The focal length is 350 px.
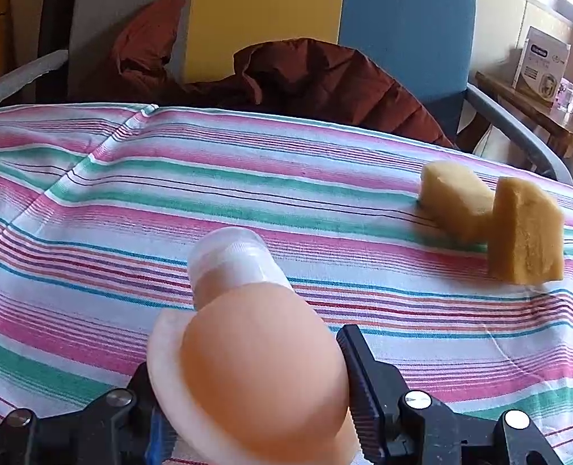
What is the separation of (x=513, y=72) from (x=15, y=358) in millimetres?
1487

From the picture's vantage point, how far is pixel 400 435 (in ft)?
0.231

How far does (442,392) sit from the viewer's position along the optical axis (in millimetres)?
140

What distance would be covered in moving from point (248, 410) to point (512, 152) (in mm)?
1568

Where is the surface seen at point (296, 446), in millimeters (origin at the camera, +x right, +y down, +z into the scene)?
(3, 54, 76)

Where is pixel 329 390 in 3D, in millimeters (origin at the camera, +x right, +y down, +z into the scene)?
(12, 41, 84)

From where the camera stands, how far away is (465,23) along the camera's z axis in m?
0.716

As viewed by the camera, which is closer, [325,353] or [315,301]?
[325,353]

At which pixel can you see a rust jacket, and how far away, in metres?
(325, 83), 0.484 metres

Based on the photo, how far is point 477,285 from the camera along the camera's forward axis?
20.4 centimetres

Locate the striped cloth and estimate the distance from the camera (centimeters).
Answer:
[99,241], 18.1 centimeters

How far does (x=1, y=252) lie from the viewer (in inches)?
6.28

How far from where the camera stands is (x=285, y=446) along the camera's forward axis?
7.5 centimetres

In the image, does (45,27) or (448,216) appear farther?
(45,27)

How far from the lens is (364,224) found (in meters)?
0.232

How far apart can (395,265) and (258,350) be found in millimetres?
141

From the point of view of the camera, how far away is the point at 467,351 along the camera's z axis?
0.161 metres

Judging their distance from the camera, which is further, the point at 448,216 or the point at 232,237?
the point at 448,216

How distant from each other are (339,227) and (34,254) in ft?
0.630

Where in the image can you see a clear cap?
(237,262)
